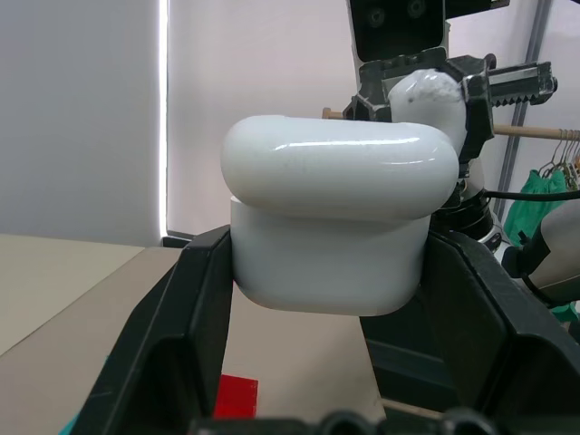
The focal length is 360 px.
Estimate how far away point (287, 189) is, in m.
0.073
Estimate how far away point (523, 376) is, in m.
0.061
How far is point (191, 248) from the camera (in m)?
0.082
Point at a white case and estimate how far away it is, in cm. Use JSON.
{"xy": [336, 212], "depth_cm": 7.7}
